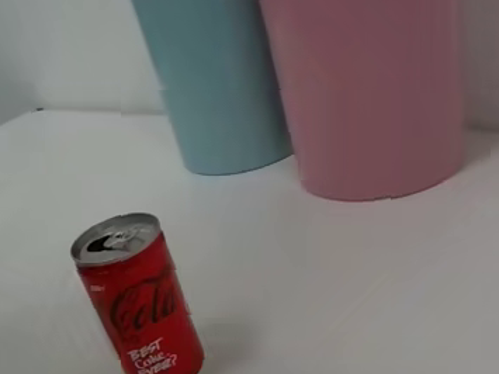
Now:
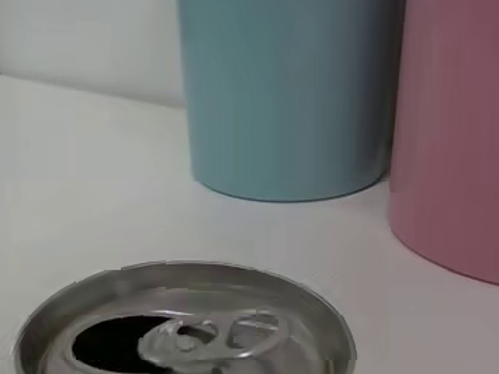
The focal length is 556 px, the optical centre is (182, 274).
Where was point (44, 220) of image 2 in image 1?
[89, 210]
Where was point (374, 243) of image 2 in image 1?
[281, 190]
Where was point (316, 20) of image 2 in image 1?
[225, 64]
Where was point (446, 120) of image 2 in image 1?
[293, 116]
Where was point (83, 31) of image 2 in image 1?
[98, 70]
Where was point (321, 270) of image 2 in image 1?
[246, 211]
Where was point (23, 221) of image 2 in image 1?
[77, 213]
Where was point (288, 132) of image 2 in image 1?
[226, 131]
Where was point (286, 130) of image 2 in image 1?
[224, 130]
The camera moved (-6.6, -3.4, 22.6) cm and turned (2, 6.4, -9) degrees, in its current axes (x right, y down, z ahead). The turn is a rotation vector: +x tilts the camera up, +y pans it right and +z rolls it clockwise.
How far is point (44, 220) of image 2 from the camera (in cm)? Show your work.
Same point in image 1: (89, 210)
Lens distortion: small
With the camera's turn undone = (89, 210) rotated by (-2, -6.4, 9) degrees = (34, 209)
Parallax in y = 209 - 220 = -11 px
Pixels from centre = 209 - 274 = -65 px
Depth = (focal length * move down - pixels from centre * move ahead) / parallax = (556 * (-3.4) - (-65) * 22.6) / (-11) = (-1890.4 - (-1469)) / (-11) = -421.4 / (-11) = 38.3 cm
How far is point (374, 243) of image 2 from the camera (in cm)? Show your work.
Same point in image 1: (281, 190)
Lens distortion: small
With the camera's turn undone = (281, 190) rotated by (-2, -6.4, 9) degrees = (228, 222)
Parallax in x = 228 - 374 = -146 px
Pixels from centre = 228 - 182 = 46 px
Depth = (focal length * move right - pixels from centre * move ahead) / parallax = (556 * (-6.6) - 46 * 22.6) / (-146) = (-3669.6 - 1039.6) / (-146) = -4709.2 / (-146) = 32.3 cm
